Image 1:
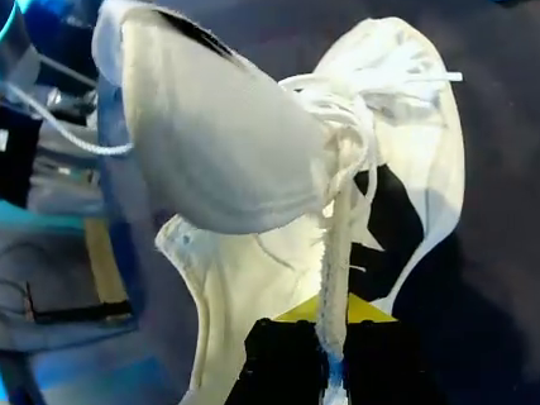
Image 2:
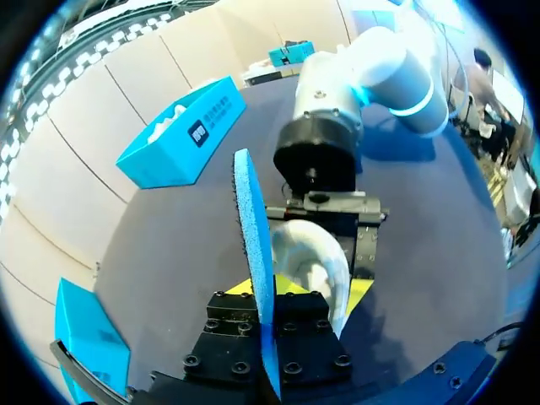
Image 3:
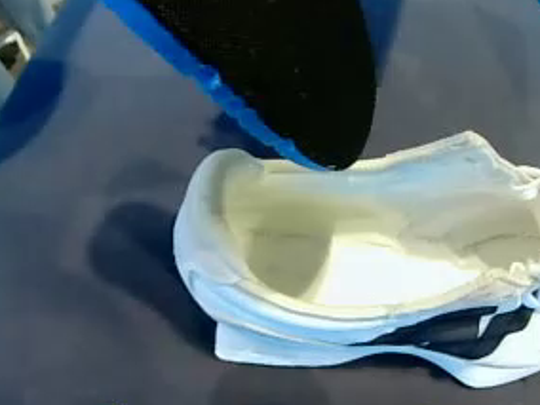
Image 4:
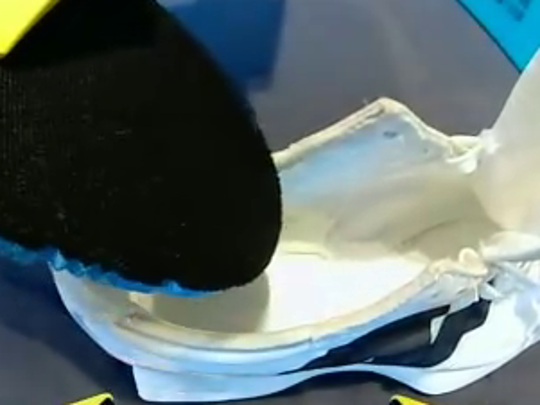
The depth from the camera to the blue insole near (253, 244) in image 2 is 7.5 cm.
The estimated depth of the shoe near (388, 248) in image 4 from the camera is 19.4 cm.
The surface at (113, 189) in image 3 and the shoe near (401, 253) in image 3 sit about 20.3 cm from each other.
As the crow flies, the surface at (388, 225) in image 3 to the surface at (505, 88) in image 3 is 24.0 cm.
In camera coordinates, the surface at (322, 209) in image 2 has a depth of 16.2 cm.
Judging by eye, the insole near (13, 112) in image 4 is 5.2 cm from the camera.
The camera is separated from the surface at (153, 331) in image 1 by 33.1 cm.
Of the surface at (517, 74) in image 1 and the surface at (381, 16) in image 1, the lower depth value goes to the surface at (517, 74) in image 1.
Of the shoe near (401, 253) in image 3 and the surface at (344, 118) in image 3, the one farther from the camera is the shoe near (401, 253) in image 3.
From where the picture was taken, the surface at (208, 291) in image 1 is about 21.8 cm away.
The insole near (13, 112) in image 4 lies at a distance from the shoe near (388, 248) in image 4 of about 18.1 cm.
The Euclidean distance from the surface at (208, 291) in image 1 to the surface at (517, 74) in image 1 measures 35.6 cm.
